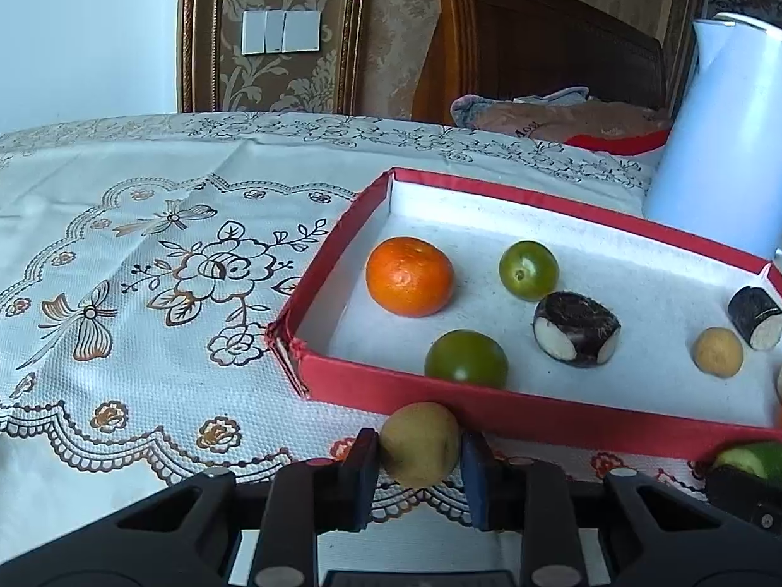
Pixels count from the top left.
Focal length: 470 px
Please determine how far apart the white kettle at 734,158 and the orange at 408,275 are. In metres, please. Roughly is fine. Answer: 0.32m
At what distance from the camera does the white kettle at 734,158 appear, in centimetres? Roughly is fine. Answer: 32cm
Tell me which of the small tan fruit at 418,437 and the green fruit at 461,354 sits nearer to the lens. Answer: the small tan fruit
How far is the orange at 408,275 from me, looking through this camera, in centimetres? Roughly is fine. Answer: 22cm
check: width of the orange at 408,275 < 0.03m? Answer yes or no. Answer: no
